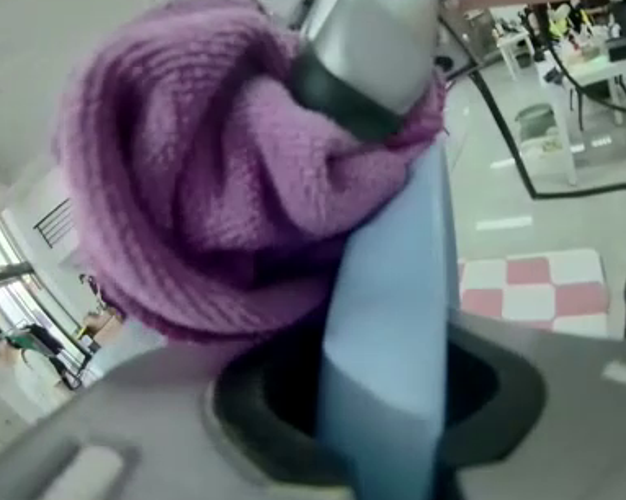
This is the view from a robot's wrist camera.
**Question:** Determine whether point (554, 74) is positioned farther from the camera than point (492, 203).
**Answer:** nope

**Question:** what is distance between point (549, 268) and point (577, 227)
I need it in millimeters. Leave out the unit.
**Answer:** 1229

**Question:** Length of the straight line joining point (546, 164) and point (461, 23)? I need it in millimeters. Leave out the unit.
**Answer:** 1995

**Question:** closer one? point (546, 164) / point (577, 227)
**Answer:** point (577, 227)

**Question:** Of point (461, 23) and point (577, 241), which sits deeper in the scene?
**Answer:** point (577, 241)

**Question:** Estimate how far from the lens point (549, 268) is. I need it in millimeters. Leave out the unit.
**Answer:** 351

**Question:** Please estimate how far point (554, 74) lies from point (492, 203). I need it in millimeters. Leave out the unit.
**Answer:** 1051

